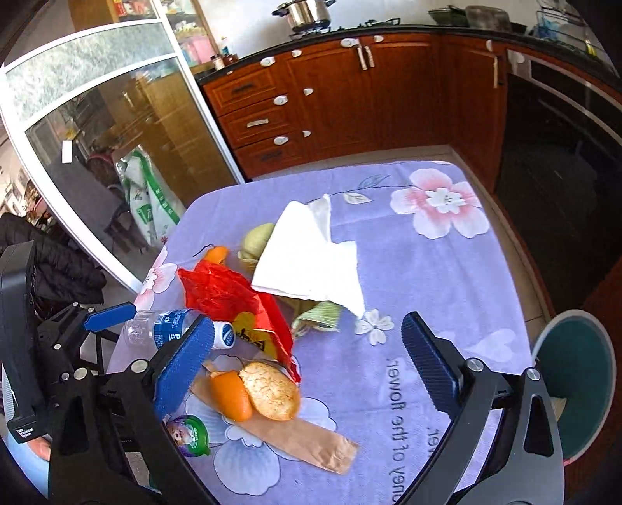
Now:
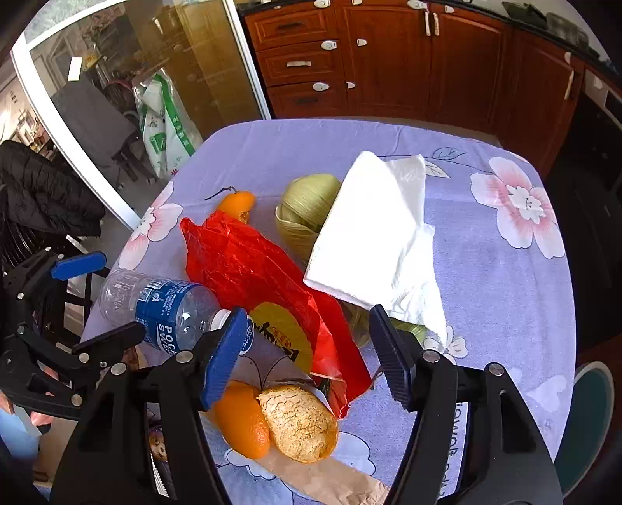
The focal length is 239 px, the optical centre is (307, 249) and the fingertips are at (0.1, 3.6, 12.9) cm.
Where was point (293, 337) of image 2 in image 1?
[258, 332]
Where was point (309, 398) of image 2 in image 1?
[276, 373]
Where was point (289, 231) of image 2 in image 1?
[247, 265]
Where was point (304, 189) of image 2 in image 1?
[253, 236]
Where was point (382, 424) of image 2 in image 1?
[334, 387]
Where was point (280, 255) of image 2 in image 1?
[241, 278]
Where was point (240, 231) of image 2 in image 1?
[217, 270]
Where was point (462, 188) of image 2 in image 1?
[382, 206]
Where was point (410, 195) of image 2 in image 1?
[321, 223]
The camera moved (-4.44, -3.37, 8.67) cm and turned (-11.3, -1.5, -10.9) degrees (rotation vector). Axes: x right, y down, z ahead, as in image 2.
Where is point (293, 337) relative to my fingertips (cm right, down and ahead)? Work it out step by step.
In image 1: (258, 332)
Lens distortion: small
Corrected for the turn = (258, 332) rotated by (11.3, 1.5, 10.9) degrees = (257, 272)
Shift in y = 272 − 337 = -65 px
Pixels from centre = 272 − 249 = 23 px
Depth = (focal length × move down − pixels from centre × move ahead) ÷ shift = (239 × (-3.37) − 23 × 8.67) ÷ (-65) = (-805.43 − 199.41) ÷ (-65) = -1004.84 ÷ (-65) = 15.5 cm
Right of the camera ≈ -1.0 cm
Down from the camera ≈ 5.9 cm
Offset = (right, down, depth) − fingertips = (-1.0, 5.9, 15.5) − (0.1, 3.6, 12.9) = (-1.1, 2.3, 2.6) cm
Between the fingers? no
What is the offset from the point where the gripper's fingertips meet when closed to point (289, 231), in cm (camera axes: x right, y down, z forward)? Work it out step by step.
In image 1: (247, 265)
Lens distortion: too large to triangulate
Estimated depth ≈ 18.0 cm
Right of the camera = (x − centre x) × depth ÷ focal length = (289 − 307) × 18.0 ÷ 239 = -1.4 cm
Down from the camera = (y − centre y) × depth ÷ focal length = (231 − 249) × 18.0 ÷ 239 = -1.4 cm
Offset = (right, down, depth) − fingertips = (-1.4, -1.4, 18.0) − (0.1, 3.6, 12.9) = (-1.5, -5.0, 5.1) cm
Between the fingers? no
